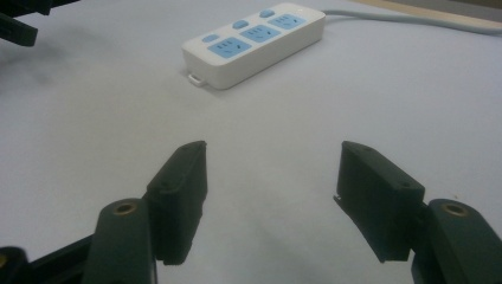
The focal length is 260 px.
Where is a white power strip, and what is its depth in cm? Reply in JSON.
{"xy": [227, 55], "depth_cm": 24.9}
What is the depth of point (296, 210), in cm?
16.7
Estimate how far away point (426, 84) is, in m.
0.25
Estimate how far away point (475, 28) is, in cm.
31.2
